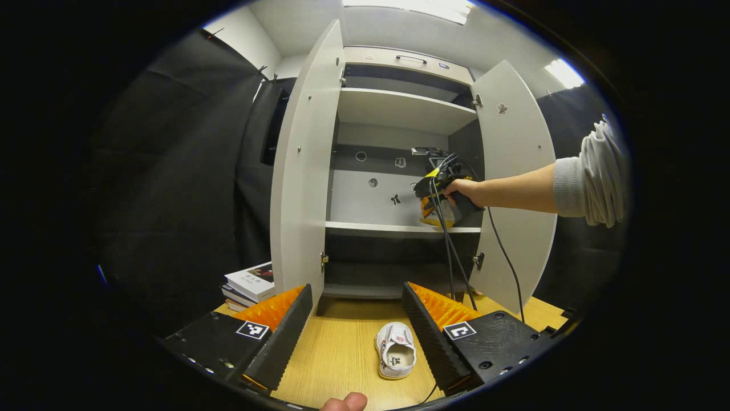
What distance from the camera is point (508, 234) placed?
330 millimetres

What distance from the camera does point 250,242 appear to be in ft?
2.570

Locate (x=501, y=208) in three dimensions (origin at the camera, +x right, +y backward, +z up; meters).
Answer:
(0.346, -0.365, -0.001)

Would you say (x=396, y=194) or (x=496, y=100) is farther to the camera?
(x=396, y=194)

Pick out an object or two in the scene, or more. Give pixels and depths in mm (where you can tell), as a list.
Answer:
- wooden table [336, 354]
- shoe cabinet [399, 109]: 504 mm

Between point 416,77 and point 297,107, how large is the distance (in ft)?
1.780

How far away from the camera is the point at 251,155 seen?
74.5cm

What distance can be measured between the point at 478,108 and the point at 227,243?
1.153 m

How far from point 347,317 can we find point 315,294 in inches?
8.17

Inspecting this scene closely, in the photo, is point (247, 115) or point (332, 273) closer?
point (332, 273)

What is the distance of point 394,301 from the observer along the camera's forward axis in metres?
0.548

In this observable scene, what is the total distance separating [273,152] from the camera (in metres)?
0.210

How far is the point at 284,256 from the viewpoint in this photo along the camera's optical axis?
0.191 meters

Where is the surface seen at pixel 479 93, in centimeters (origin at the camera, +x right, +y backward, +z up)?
(36.6, -37.3, 41.0)

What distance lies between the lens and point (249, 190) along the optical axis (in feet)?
2.464

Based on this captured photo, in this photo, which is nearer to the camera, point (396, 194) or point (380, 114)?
point (380, 114)

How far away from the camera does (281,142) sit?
174mm

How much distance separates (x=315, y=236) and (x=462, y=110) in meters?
0.571
